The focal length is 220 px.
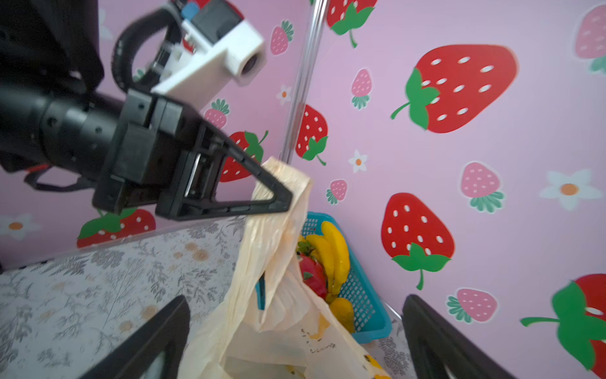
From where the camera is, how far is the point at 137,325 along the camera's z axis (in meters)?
0.403

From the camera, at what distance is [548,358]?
41.4cm

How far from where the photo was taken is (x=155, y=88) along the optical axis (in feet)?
0.438

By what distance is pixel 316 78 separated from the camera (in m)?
0.713

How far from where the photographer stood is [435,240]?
524 mm

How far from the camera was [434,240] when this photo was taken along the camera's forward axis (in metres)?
0.527

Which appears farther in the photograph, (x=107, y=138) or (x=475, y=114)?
(x=475, y=114)

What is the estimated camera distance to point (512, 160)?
0.415 meters

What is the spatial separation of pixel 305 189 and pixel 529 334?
0.553 metres

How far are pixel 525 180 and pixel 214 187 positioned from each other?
528 millimetres

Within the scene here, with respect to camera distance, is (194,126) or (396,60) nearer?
(194,126)

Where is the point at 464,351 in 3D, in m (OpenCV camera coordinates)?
(0.046, 0.044, 0.066)

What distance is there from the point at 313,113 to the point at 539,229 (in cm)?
59.7

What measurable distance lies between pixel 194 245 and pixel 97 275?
197 millimetres

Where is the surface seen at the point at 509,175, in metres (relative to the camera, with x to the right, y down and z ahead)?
(0.386, -0.026, 0.421)

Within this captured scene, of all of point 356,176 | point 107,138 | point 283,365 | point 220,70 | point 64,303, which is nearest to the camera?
point 107,138

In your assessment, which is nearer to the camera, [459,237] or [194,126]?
[194,126]

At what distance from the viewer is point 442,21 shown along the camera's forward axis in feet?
1.509

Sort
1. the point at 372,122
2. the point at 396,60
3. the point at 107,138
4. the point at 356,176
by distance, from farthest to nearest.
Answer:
the point at 356,176, the point at 372,122, the point at 396,60, the point at 107,138

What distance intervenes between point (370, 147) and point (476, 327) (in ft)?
1.464

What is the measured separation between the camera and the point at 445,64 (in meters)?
0.467

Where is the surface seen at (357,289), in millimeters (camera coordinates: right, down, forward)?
(125, 216, 515)

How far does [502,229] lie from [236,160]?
526 millimetres
